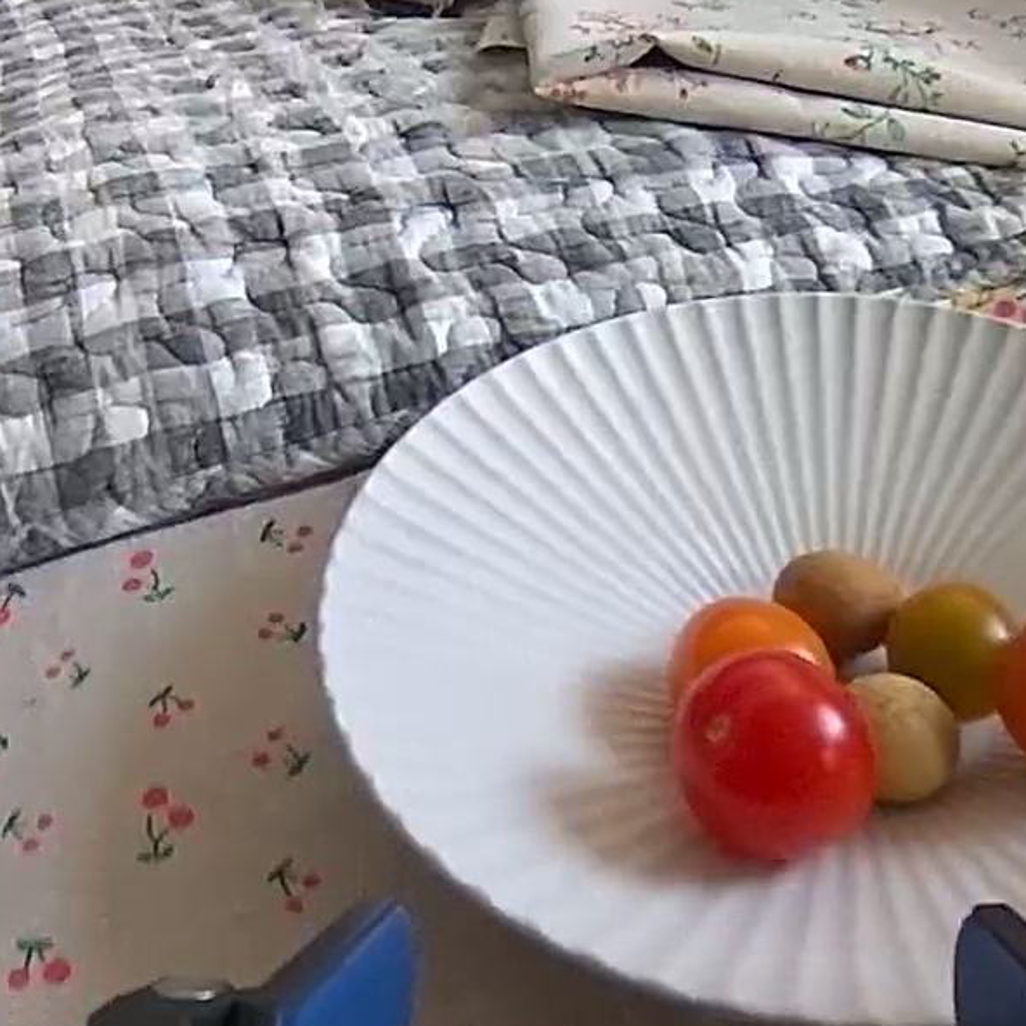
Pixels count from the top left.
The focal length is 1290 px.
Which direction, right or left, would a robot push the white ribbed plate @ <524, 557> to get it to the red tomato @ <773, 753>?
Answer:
Right
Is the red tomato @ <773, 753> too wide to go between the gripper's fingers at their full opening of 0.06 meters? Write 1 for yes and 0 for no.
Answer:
0
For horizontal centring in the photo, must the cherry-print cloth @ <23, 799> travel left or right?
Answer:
Right
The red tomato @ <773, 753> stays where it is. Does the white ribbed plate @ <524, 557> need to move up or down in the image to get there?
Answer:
Down
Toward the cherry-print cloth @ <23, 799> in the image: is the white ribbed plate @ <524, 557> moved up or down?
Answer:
Down
